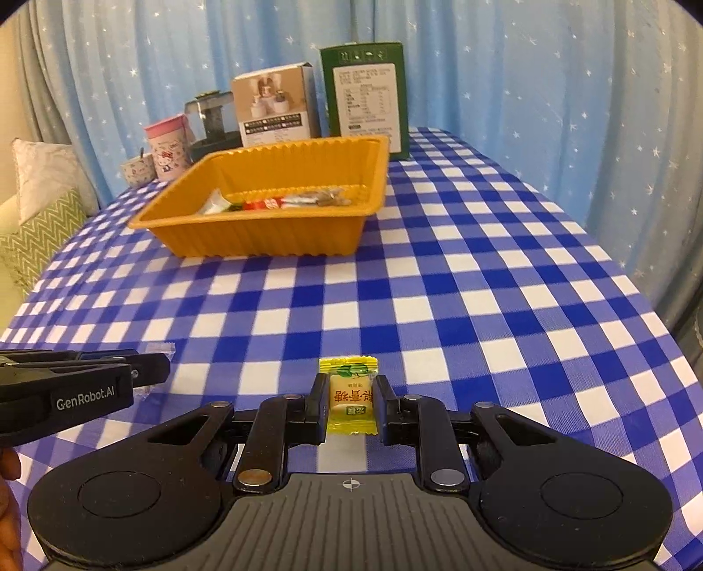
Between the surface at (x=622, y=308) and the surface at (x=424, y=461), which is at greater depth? The surface at (x=622, y=308).
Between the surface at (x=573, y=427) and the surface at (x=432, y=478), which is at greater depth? The surface at (x=573, y=427).
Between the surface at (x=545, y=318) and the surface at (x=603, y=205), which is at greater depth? The surface at (x=603, y=205).
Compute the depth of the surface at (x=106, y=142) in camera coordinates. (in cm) About 91.5 cm.
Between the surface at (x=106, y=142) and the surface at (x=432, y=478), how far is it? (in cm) About 147.1 cm.
